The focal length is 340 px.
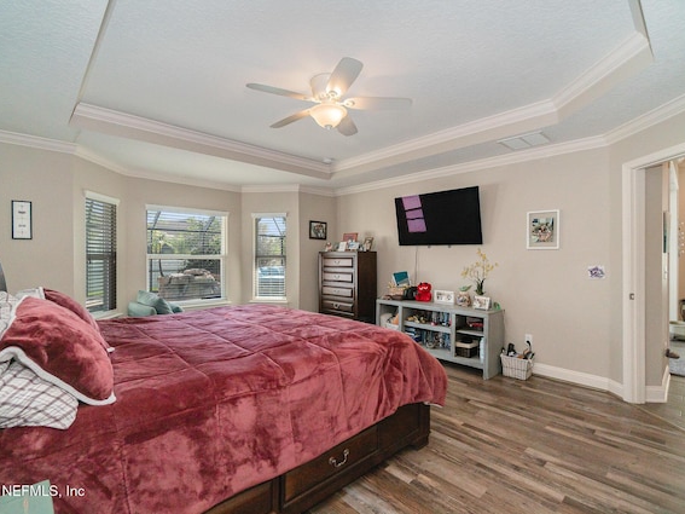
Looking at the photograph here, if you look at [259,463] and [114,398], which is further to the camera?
[259,463]

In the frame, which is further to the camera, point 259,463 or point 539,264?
point 539,264

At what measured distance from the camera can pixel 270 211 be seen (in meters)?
5.54

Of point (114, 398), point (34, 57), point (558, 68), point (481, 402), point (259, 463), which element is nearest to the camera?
point (114, 398)

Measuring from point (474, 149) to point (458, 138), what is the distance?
214mm

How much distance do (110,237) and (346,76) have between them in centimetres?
379

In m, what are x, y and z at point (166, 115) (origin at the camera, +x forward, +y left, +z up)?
(3.26, 1.72, 1.38)

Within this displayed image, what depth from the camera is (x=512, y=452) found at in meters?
2.31

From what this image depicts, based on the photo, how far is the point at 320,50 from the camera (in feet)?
7.44

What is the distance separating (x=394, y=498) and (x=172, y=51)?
3.10 meters

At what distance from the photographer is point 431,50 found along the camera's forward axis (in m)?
2.26

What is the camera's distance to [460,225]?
14.1 ft

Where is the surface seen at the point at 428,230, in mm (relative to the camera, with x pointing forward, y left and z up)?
(4628, -1174, 365)

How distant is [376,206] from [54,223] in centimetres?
401

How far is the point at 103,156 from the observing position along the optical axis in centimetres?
390

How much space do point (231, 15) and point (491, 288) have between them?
3759 millimetres

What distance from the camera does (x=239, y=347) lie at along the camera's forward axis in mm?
2016

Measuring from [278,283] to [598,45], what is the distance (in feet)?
15.7

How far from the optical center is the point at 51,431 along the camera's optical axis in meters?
1.10

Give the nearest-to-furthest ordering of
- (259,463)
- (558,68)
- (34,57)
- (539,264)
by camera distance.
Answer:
(259,463) → (34,57) → (558,68) → (539,264)

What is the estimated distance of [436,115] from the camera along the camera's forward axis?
10.8 feet

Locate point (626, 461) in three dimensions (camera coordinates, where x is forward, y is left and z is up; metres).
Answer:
(2.21, -1.85, -1.33)

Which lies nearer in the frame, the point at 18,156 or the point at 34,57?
the point at 34,57
